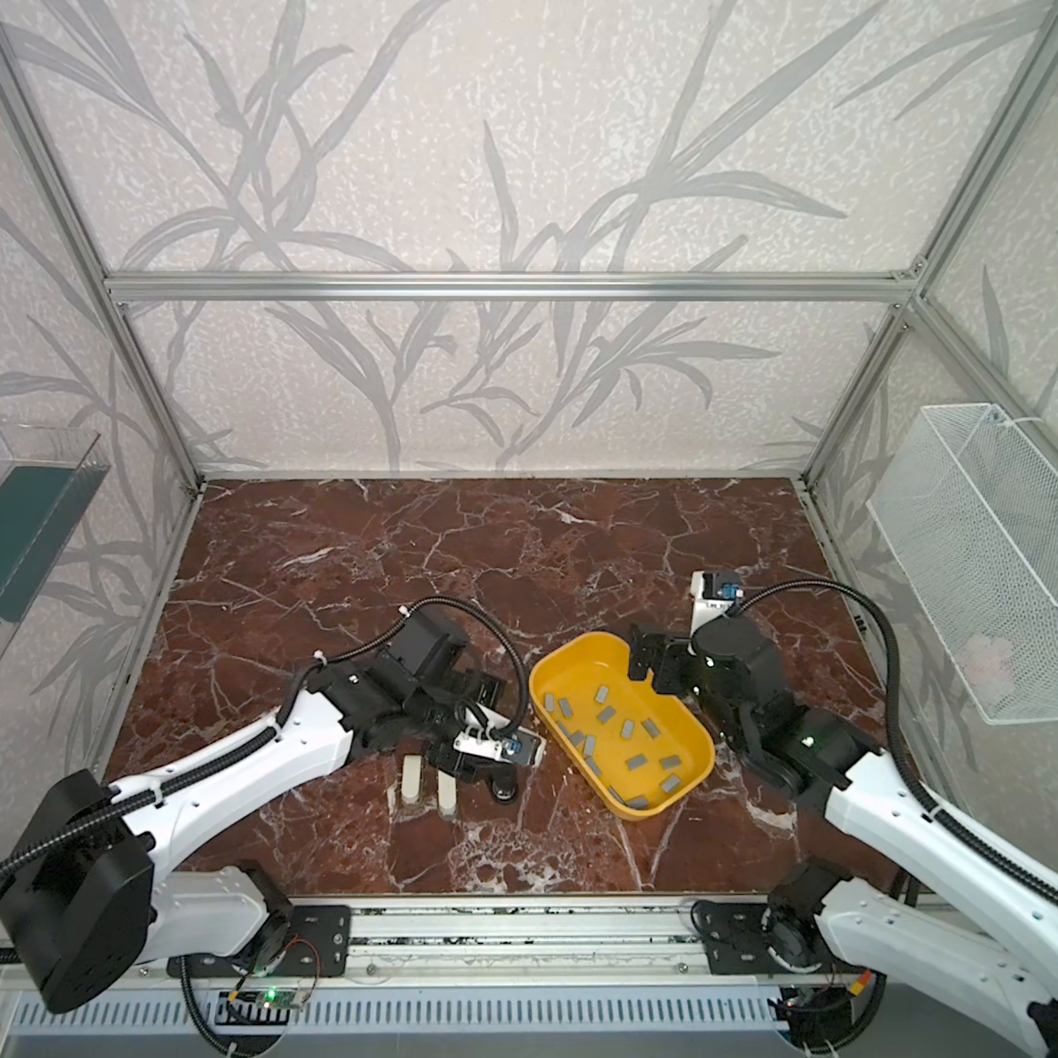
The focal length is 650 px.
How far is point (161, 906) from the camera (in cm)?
49.0
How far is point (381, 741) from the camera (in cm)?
58.3
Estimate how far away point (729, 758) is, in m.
0.900
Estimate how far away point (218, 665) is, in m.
0.988
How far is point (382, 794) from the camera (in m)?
0.866
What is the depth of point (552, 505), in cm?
120.2
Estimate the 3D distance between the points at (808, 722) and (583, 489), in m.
0.697
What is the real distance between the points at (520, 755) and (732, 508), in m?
0.744
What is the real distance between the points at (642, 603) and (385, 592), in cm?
42.2
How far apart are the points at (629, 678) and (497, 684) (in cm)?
15.5
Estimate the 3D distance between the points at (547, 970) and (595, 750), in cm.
26.8
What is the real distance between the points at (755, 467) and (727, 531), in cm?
19.7
